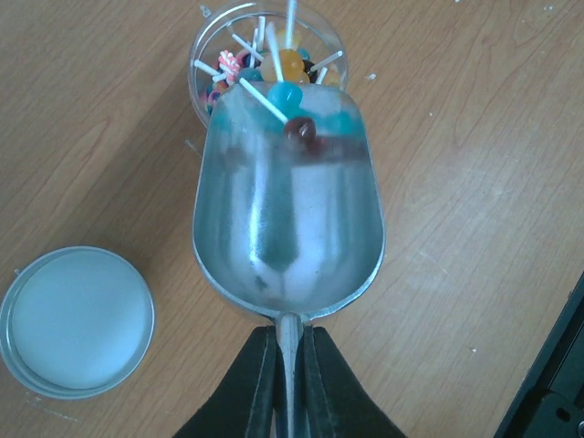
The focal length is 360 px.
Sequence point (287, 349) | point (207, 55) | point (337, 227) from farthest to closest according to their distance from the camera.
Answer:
point (207, 55), point (337, 227), point (287, 349)

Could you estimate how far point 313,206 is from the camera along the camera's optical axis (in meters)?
0.12

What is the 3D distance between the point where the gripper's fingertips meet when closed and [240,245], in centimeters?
3.7

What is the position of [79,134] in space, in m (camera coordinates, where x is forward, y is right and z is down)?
(0.226, -0.133, -0.055)

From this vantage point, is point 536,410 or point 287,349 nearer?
point 287,349

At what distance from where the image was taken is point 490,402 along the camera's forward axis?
234mm

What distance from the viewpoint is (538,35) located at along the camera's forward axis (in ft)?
0.89

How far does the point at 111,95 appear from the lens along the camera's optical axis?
0.23 metres

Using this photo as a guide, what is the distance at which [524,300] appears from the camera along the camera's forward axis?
9.62 inches

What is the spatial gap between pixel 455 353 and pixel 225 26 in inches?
9.62

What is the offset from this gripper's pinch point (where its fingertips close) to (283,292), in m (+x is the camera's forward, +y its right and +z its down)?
(0.015, -0.002, -0.012)

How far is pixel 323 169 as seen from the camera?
0.425 ft

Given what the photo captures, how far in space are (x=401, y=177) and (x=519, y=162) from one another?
9.1 centimetres

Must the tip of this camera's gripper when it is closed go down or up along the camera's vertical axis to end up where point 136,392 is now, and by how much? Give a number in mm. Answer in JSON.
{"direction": "down", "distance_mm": 69}

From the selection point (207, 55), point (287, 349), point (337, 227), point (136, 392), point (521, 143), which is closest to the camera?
point (287, 349)

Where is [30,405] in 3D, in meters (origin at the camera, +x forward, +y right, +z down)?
(0.206, -0.151, 0.108)

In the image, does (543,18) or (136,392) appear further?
(543,18)

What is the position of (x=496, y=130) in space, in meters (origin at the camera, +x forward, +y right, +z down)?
(0.257, 0.151, -0.066)

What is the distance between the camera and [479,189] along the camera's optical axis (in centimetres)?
25.0

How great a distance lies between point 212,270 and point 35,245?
0.563ft

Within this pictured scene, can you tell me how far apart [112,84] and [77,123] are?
3.4 centimetres

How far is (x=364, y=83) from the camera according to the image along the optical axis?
250 mm

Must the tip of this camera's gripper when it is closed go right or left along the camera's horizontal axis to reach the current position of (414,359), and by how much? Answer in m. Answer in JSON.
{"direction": "right", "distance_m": 0.082}

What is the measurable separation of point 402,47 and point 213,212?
0.21 metres

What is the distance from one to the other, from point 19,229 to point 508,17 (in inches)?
14.66

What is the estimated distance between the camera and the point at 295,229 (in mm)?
118

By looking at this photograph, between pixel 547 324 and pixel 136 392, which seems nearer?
pixel 136 392
